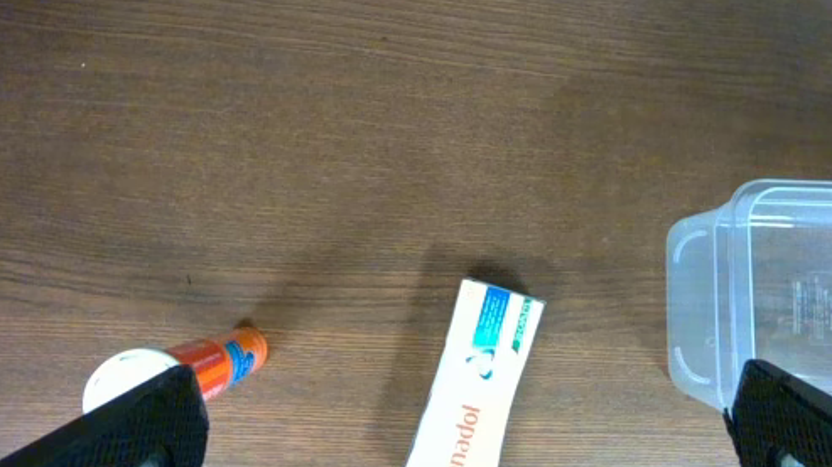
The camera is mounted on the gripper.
<question>Distance, please: fingertips to the box at (451, 466).</question>
<answer>0.234 meters</answer>
<question>Identify whether the white cap at (129, 368) is left or right of the gripper in the image.</question>
<answer>left</answer>
<question>How far is the white cap at (129, 368) in front of your fingers, counting only the gripper's forward direction?</question>
<answer>0.074 meters</answer>
